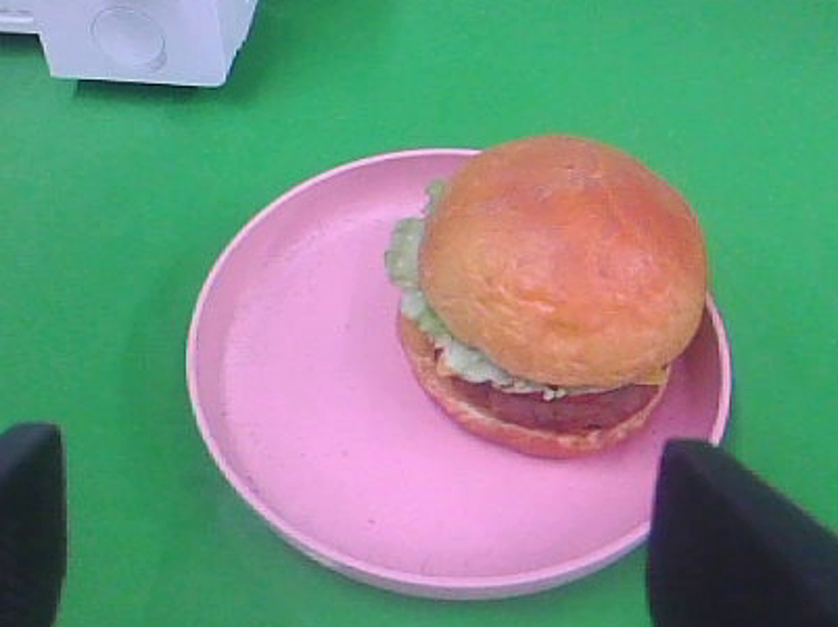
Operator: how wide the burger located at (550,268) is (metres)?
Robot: roughly 0.116 m
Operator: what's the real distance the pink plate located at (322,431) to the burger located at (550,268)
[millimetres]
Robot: roughly 122 mm
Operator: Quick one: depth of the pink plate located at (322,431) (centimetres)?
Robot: roughly 41.2 cm
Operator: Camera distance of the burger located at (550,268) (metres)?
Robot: roughly 0.347 m
